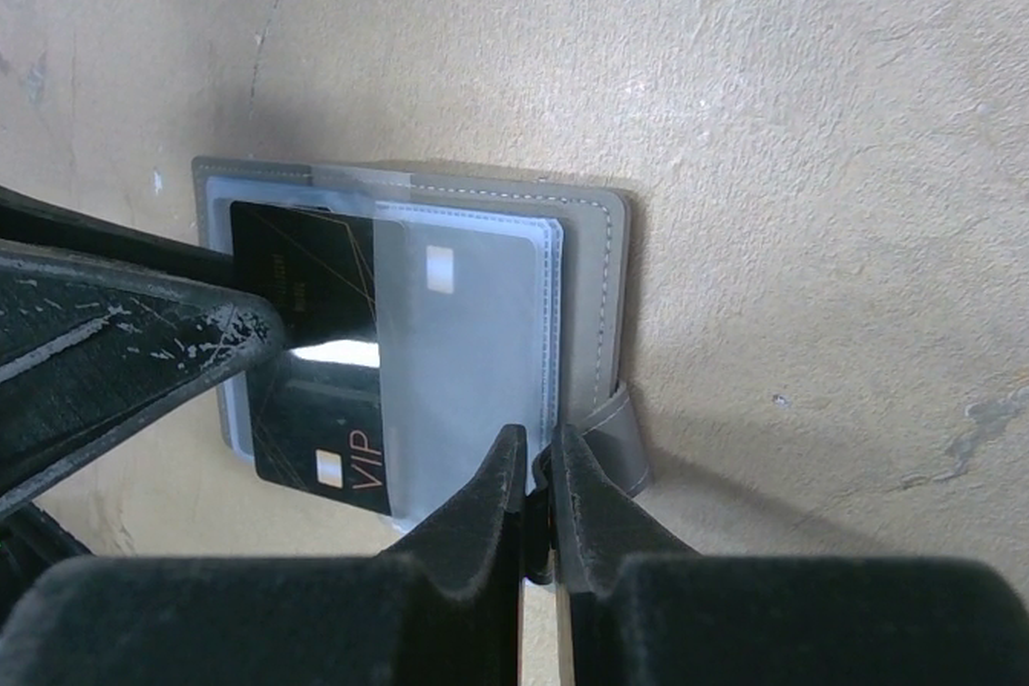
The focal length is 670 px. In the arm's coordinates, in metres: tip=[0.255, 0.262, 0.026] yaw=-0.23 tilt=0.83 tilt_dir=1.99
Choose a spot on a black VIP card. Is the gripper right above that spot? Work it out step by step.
Black VIP card: pixel (302, 250)
Where the gripper would land: (578, 416)
Error right in the image ~ -0.074 m
Error up in the image ~ 0.037 m
Image right, in the arm's axes = (cos(yaw), sin(yaw)) = (cos(-0.23), sin(-0.23)) = (0.974, -0.228)
Image up, in the arm's axes = (-sin(yaw), cos(yaw)) = (0.228, 0.974)
Move = error right * image right + error up * image up = -0.074 * (0.974, -0.228) + 0.037 * (0.228, 0.974) = (-0.064, 0.053) m
New position = tip + move = (0.255, 0.262) + (-0.064, 0.053) = (0.191, 0.315) m
Distance to move = sqrt((-0.064)**2 + 0.053**2) = 0.083 m
Lined up (within 0.02 m)? 0.083 >= 0.02, so no
